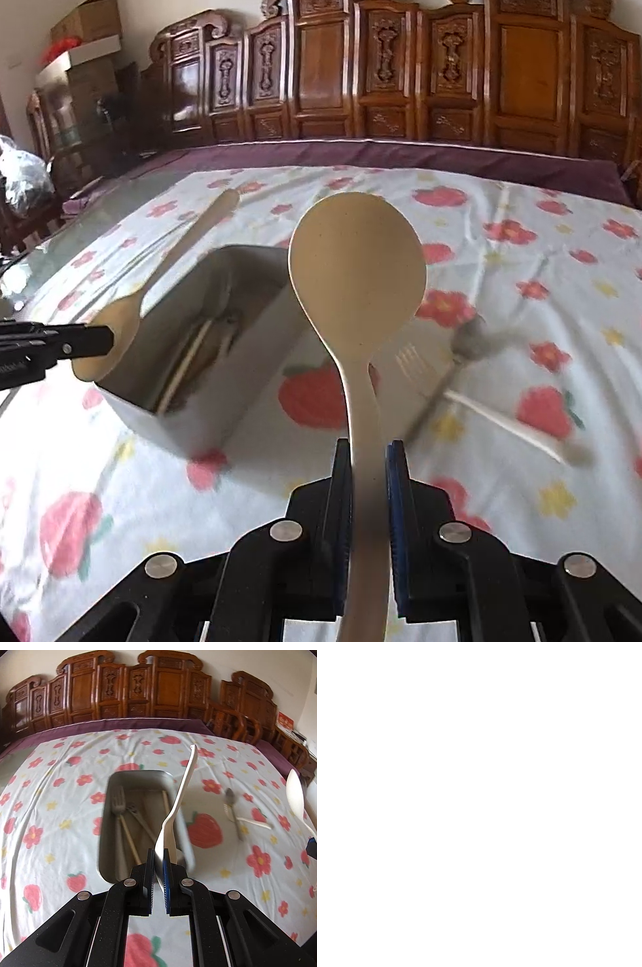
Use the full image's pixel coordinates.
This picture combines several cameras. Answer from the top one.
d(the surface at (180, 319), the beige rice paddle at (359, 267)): 28.9 centimetres.
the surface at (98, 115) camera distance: 154.2 centimetres.
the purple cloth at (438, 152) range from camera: 105.9 centimetres.
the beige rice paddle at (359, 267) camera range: 15.2 centimetres.
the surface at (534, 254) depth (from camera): 42.0 centimetres.
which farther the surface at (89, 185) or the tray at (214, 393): The surface at (89, 185).
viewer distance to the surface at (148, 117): 175.1 centimetres.
